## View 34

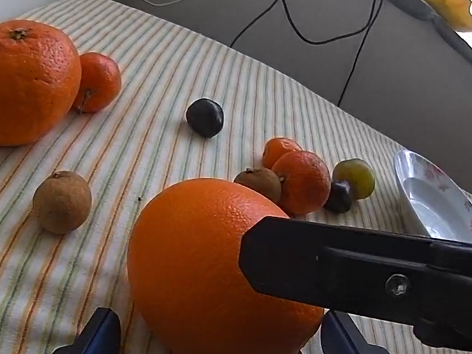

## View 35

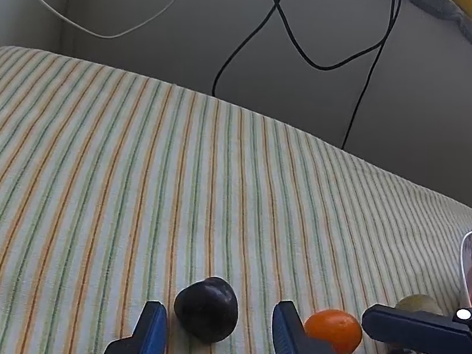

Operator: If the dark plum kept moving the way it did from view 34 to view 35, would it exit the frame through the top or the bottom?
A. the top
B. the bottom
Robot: B
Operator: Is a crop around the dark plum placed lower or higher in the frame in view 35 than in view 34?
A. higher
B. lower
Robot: B
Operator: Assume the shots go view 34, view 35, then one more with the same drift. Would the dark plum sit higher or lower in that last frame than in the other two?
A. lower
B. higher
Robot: A
